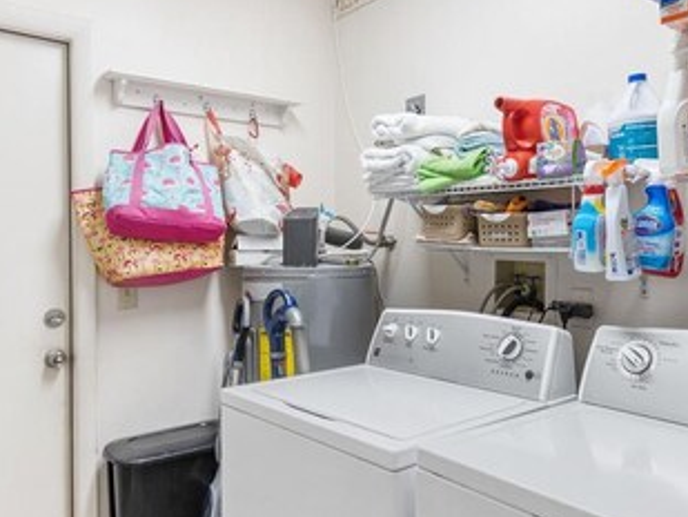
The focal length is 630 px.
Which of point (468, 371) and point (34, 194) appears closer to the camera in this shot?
point (468, 371)

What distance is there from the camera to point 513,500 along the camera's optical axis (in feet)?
3.11

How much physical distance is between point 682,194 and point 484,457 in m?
0.96

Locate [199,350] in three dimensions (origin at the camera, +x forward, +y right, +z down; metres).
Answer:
(2.49, -0.56, 0.35)

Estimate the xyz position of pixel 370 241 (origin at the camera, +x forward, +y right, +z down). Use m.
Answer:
(2.45, 0.11, -0.07)

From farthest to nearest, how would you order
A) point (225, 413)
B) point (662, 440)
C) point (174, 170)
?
point (174, 170), point (225, 413), point (662, 440)

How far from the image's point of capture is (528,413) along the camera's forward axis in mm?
1366

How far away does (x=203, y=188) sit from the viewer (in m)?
2.19

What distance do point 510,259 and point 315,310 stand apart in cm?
68

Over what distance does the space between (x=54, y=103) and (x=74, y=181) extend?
11.1 inches

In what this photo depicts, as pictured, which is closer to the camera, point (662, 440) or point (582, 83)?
point (662, 440)

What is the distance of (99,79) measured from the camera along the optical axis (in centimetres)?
224

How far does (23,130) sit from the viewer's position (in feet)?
7.08

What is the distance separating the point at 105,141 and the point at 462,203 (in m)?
1.29

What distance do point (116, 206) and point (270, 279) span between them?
55 cm

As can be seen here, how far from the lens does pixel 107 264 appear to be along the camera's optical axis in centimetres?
213

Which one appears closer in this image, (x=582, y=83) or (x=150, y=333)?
(x=582, y=83)

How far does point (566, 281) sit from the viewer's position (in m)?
1.83

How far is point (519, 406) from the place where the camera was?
1.42 m

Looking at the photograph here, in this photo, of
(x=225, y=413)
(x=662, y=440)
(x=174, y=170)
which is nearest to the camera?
(x=662, y=440)

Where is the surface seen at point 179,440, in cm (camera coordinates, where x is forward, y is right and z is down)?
(232, -59, 65)

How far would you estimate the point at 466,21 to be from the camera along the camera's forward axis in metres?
2.16

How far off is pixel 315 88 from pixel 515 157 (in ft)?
4.54
